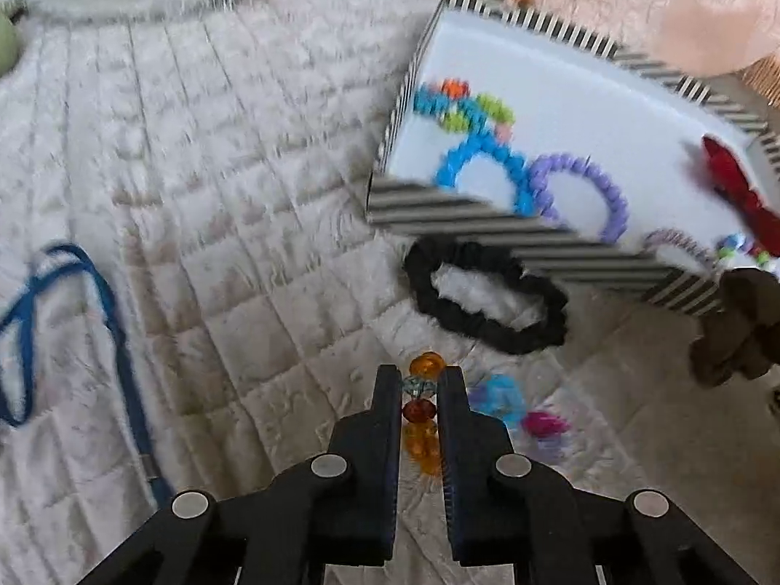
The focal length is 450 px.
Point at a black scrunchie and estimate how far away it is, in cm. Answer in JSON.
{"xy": [431, 253], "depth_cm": 19.7}
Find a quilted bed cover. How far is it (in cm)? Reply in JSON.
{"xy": [204, 151], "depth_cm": 22.0}
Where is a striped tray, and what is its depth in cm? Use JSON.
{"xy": [403, 204], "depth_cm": 19.4}
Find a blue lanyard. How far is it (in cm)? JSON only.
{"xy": [79, 263], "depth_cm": 15.7}
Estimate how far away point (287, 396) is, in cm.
16.3
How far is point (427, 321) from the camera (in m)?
0.191
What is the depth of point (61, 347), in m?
0.147
